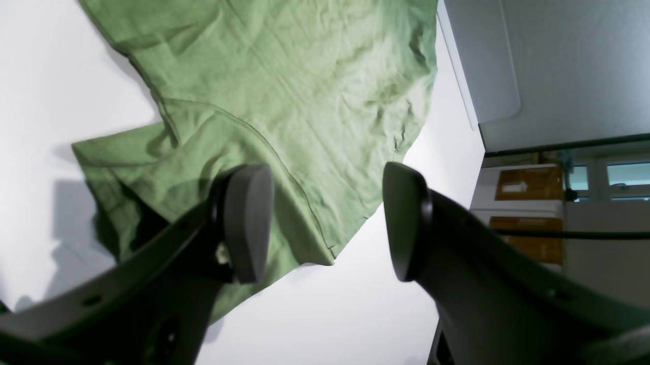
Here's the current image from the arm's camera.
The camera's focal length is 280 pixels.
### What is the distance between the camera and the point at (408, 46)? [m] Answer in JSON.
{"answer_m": 0.444}

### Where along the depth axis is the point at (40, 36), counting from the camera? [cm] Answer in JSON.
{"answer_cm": 14.8}

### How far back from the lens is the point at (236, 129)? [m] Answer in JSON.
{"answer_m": 0.230}

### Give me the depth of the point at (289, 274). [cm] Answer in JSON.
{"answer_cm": 26.6}

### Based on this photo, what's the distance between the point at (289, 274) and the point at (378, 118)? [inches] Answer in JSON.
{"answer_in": 9.1}

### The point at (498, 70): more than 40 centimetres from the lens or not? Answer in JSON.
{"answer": true}

